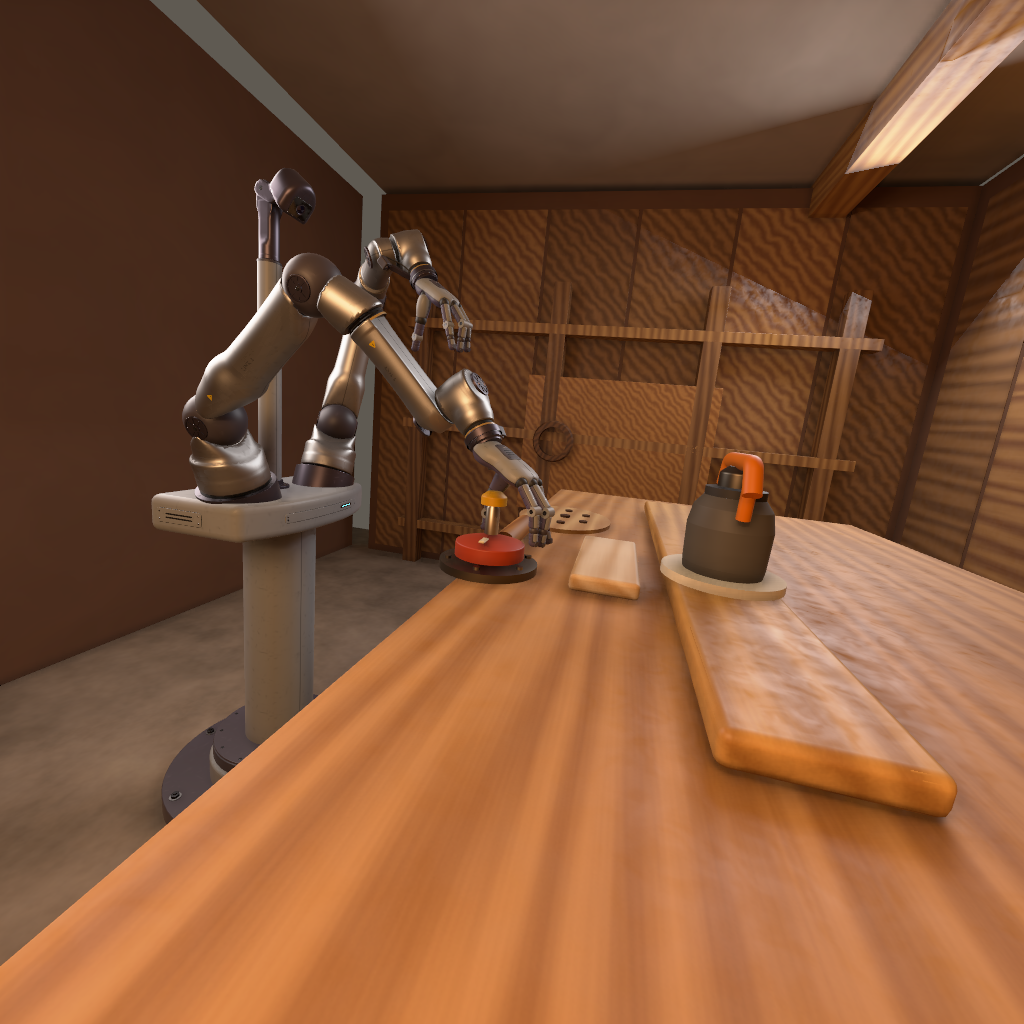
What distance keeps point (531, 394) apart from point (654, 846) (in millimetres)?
2800

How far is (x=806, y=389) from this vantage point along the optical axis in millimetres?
2669

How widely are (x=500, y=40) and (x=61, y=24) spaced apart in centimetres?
146.0

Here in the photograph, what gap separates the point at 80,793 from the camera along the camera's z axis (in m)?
1.177

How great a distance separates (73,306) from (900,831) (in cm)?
241.3

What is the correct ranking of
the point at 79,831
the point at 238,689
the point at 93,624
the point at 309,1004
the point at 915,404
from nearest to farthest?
1. the point at 309,1004
2. the point at 79,831
3. the point at 238,689
4. the point at 93,624
5. the point at 915,404

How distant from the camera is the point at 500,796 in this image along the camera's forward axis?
1.023ft

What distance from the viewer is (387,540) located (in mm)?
3465

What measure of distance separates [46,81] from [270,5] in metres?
0.824

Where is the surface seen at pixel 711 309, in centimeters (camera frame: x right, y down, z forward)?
(113.0, -114.7, 260.6)

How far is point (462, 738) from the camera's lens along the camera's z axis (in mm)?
365

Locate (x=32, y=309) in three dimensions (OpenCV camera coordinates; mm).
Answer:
(-1570, -663, 1506)

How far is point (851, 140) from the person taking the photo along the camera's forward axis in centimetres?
208.9

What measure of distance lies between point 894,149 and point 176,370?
318.6 centimetres

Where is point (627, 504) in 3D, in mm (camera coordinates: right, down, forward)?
(427, -28, 1702)

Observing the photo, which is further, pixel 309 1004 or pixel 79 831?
pixel 79 831

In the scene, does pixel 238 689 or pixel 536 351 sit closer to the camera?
pixel 238 689

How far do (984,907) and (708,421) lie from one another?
8.859 ft

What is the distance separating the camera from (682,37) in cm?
169.1

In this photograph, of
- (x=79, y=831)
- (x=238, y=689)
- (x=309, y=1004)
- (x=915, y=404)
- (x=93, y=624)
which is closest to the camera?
(x=309, y=1004)

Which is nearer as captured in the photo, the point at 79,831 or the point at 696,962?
the point at 696,962

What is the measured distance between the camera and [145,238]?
1.813 metres

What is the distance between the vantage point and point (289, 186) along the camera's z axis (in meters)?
0.996
